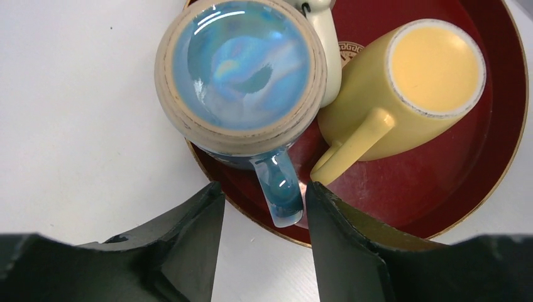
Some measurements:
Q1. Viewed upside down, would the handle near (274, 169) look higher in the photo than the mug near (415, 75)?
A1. Yes

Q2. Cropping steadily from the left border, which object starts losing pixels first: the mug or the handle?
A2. The handle

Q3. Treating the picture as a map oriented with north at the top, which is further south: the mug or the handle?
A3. The handle

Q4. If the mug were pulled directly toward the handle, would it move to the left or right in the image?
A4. Left

